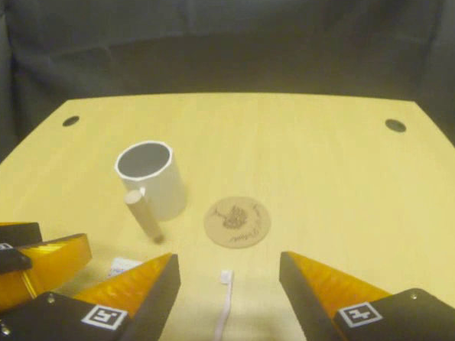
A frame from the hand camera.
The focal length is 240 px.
Suppose the image were accidentally flipped left-to-right. On which side of centre would the cup then be, left or right?
Right
Suppose a half-photo thumbnail must exclude the cup. Which half, right or left, should it show?
Right
